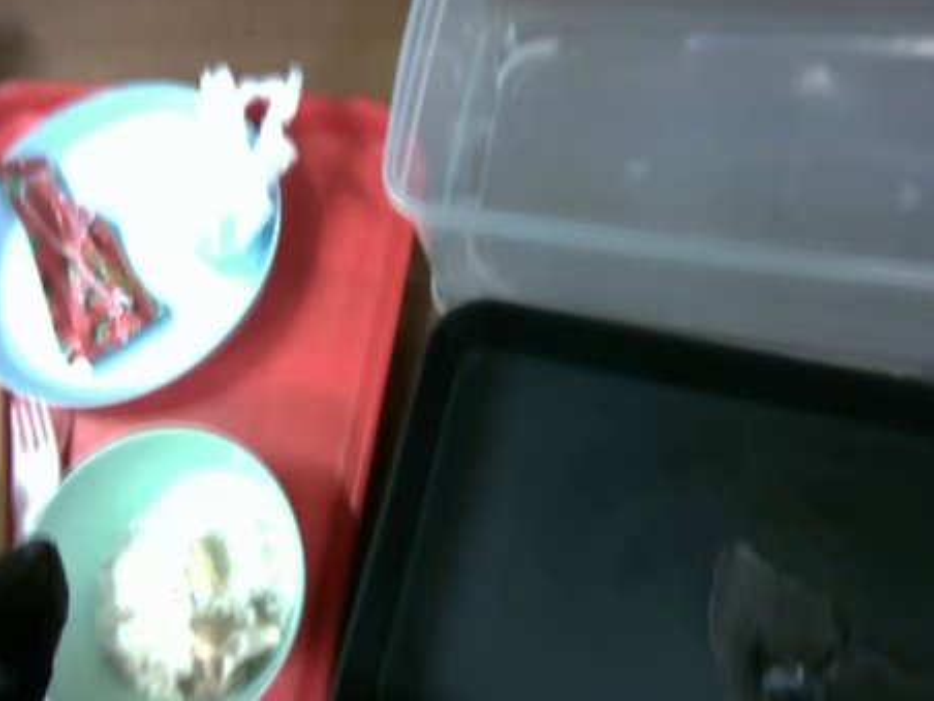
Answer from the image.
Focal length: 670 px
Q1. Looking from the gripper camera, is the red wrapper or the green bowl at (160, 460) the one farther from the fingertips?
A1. The red wrapper

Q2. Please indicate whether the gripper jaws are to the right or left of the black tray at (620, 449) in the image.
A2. Left

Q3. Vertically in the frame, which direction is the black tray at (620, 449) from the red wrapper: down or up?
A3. Down

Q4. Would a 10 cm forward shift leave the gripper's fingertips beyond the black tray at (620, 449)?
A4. No

